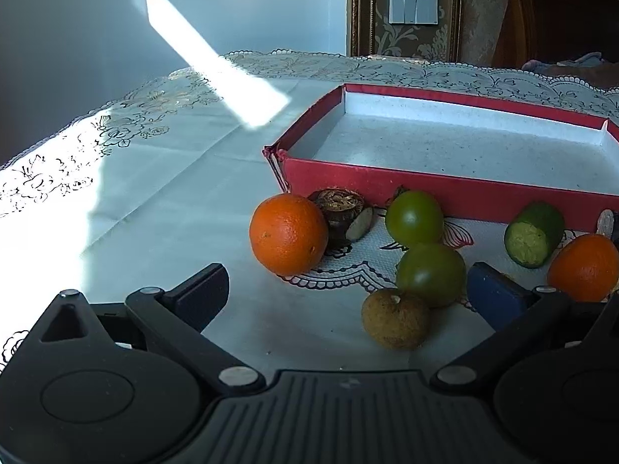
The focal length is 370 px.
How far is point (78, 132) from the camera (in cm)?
37.1
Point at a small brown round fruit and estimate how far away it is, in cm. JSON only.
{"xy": [395, 319], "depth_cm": 14.4}
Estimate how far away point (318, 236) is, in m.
0.18
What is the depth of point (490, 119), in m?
0.38
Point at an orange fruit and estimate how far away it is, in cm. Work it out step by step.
Pixel: (287, 231)
Opposite edges: (275, 195), (301, 272)
Apparent size = √((301 − 275)² + (272 − 195)²) = 81 px
Actual size ≈ 4.2 cm
Distance = focal length × actual size ÷ apparent size = 370 × 4.2 ÷ 81 = 19.2 cm
